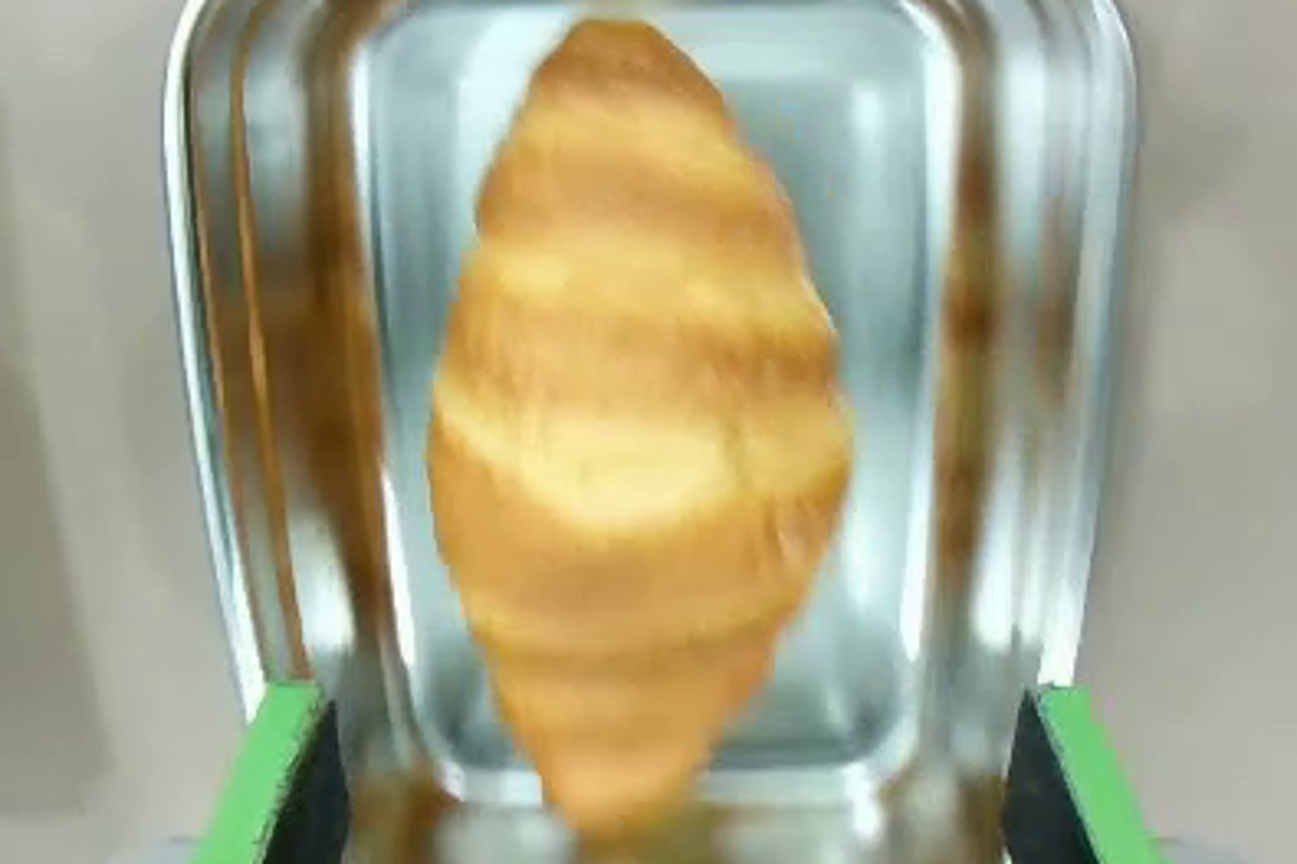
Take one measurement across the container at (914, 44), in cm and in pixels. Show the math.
Physical size ≈ 12.7 cm
Edge pixels: (195, 428), (1101, 428)
Size in the image = 1101 − 195 = 906 px
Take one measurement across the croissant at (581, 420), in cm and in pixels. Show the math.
Physical size ≈ 6.4 cm
Edge pixels: (436, 385), (844, 485)
Size in the image = √((844 − 436)² + (485 − 385)²) = 420 px
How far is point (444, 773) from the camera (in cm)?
22.7
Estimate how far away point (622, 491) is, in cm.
16.6
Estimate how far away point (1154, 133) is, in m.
0.200
